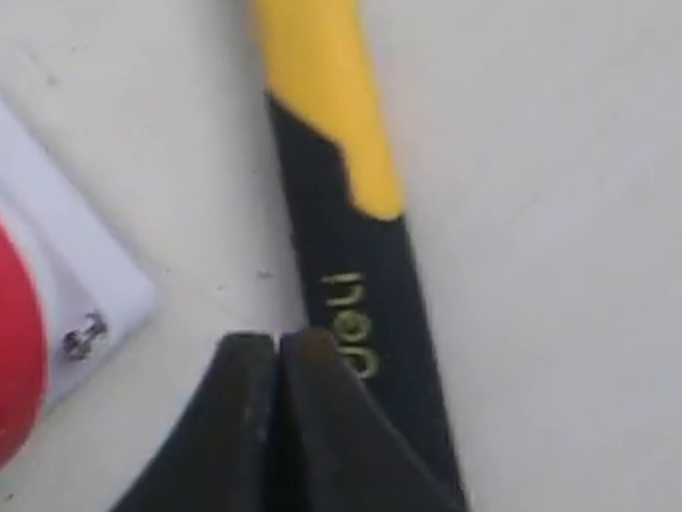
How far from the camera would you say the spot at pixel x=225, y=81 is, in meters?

0.251 m

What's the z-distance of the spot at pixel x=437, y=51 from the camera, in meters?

0.231 m

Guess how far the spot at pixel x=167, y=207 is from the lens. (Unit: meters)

0.269 m

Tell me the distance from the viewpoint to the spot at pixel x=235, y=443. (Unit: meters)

0.091 m

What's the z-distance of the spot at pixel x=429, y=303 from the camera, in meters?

0.254 m

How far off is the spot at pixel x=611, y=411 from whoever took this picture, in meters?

0.249 m

